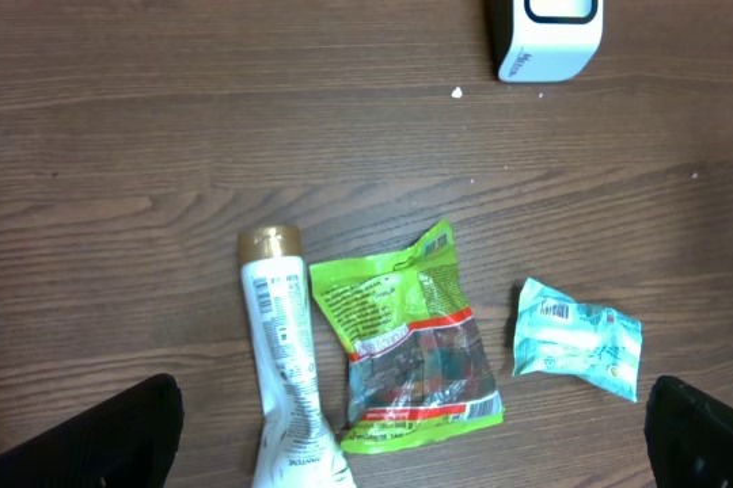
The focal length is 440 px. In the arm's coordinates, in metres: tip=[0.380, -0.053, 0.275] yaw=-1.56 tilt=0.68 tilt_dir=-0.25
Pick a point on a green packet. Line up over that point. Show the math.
Green packet: at (425, 399)
Going straight down, the gripper lands at: (336, 349)
Error right in the picture ≈ 0.069 m
Error up in the picture ≈ -0.037 m
Picture right, in the arm's axes = (cos(yaw), sin(yaw)) = (cos(-1.56), sin(-1.56)) = (0.011, -1.000)
Picture up, in the arm's axes = (-sin(yaw), cos(yaw)) = (1.000, 0.011)
Move = error right * picture right + error up * picture up = 0.069 * (0.011, -1.000) + (-0.037) * (1.000, 0.011) = (-0.036, -0.069) m
Target = tip + move = (0.380, -0.053) + (-0.036, -0.069) = (0.344, -0.122) m
Distance to move = sqrt((-0.036)^2 + (-0.069)^2) = 0.078 m
Lined up before the move (within 0.02 m)? 0.078 >= 0.02, so no
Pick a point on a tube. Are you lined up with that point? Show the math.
Tube: at (302, 460)
Going straight down, the gripper lands at: (336, 349)
Error right in the picture ≈ -0.023 m
Error up in the picture ≈ -0.072 m
Picture right, in the arm's axes = (cos(yaw), sin(yaw)) = (cos(-1.56), sin(-1.56)) = (0.011, -1.000)
Picture up, in the arm's axes = (-sin(yaw), cos(yaw)) = (1.000, 0.011)
Move = error right * picture right + error up * picture up = -0.023 * (0.011, -1.000) + (-0.072) * (1.000, 0.011) = (-0.072, 0.022) m
Target = tip + move = (0.380, -0.053) + (-0.072, 0.022) = (0.308, -0.031) m
Distance to move = sqrt((-0.072)^2 + 0.022^2) = 0.075 m
Lined up (within 0.02 m)? 0.075 >= 0.02, so no
